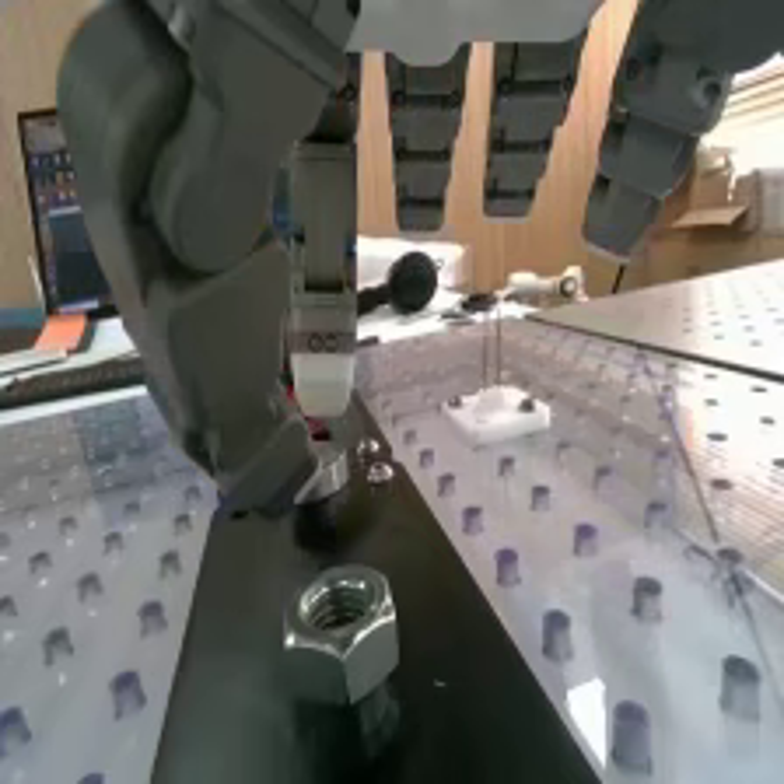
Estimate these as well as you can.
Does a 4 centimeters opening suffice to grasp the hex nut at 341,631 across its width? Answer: Yes.
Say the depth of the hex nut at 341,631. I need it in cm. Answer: Approx. 7.6 centimeters.
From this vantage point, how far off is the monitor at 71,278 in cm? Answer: Approx. 95.7 centimeters.
